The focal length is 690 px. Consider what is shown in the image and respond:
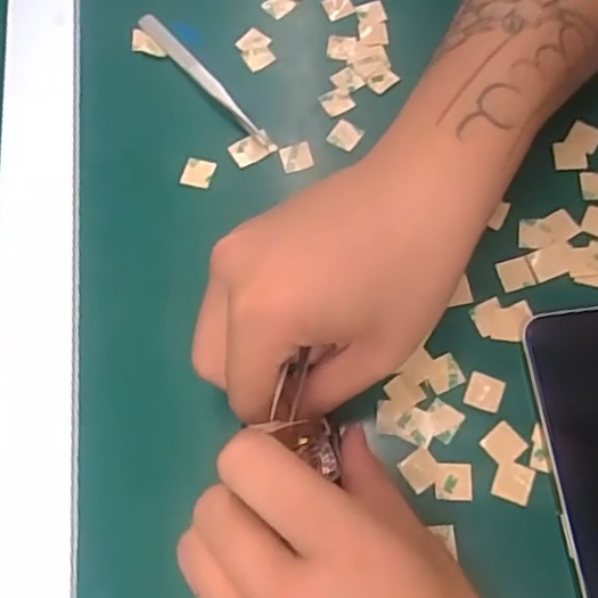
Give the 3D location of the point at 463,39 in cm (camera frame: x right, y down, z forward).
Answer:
(6.8, -10.7, 28.0)

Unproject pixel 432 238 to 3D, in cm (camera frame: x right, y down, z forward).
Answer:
(4.7, -2.1, 24.1)

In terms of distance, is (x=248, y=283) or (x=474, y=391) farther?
(x=474, y=391)

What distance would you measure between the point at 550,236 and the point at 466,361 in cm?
7.7

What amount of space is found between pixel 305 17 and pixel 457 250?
0.684 ft

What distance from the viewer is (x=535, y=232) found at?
0.330 metres

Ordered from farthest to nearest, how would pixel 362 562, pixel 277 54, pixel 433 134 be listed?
pixel 277 54
pixel 433 134
pixel 362 562

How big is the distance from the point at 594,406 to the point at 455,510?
189 mm

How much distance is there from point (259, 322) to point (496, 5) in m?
0.169

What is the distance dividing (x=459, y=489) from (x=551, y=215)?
140 millimetres

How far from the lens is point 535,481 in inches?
11.42

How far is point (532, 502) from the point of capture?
0.288 meters

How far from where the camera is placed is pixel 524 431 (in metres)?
0.297

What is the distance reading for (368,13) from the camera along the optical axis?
0.384 metres

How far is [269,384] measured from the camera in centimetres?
24.6

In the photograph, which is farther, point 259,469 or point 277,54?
point 277,54

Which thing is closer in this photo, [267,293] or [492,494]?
[267,293]

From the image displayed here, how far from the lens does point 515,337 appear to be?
1.023 feet

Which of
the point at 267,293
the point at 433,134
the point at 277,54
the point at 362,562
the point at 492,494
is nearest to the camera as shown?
the point at 362,562

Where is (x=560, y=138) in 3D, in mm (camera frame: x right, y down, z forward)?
(135, -83, 346)

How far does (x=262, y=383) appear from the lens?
24.5 centimetres

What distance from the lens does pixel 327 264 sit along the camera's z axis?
23.6 cm

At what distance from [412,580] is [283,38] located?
11.51 inches
